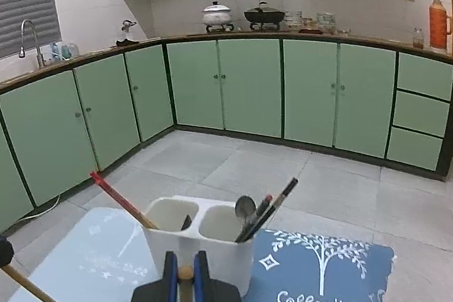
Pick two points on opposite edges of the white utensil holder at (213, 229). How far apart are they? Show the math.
Real span ≈ 14.2 cm
Opposite edges: (146, 238), (253, 251)
Span in the image = √((253 − 146)² + (251 − 238)²) = 108 px
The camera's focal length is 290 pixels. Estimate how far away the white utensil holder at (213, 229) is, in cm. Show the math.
Depth = focal length × real span ÷ span in the image = 290 × 14.2 ÷ 108 = 38.1 cm
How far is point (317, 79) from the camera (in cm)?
157.0
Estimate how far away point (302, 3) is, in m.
1.76
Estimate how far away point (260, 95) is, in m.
1.87
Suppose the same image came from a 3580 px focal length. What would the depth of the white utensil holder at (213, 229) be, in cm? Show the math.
Depth = focal length × real span ÷ span in the image = 3580 × 14.2 ÷ 108 = 470.7 cm
